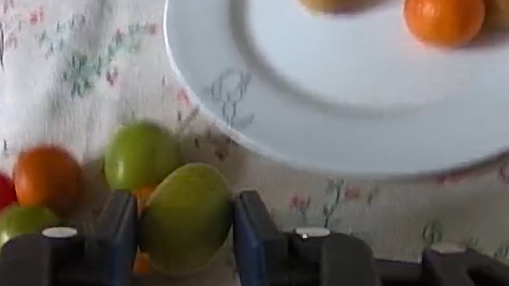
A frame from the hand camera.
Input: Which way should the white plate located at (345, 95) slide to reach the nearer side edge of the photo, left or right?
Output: right
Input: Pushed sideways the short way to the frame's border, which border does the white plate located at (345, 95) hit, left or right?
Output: right
